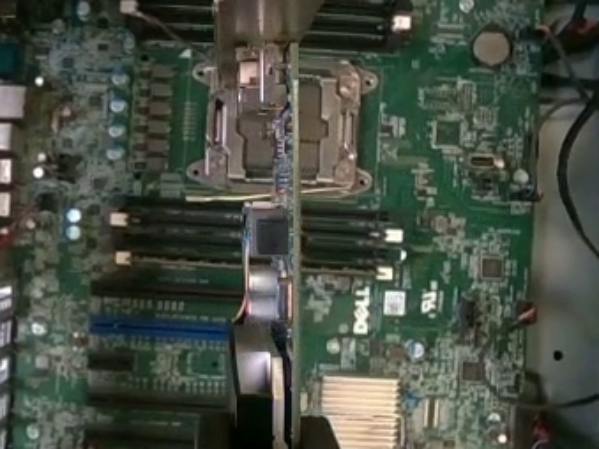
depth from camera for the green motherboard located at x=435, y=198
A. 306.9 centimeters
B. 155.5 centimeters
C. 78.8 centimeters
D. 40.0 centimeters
D
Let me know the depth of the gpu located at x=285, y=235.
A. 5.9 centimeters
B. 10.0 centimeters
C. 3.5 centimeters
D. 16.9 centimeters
D
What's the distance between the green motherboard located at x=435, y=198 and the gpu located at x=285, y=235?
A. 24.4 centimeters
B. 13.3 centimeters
A
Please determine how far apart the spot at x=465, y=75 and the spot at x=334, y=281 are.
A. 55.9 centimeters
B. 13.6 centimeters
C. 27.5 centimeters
B
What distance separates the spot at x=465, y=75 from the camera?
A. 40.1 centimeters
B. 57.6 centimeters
A
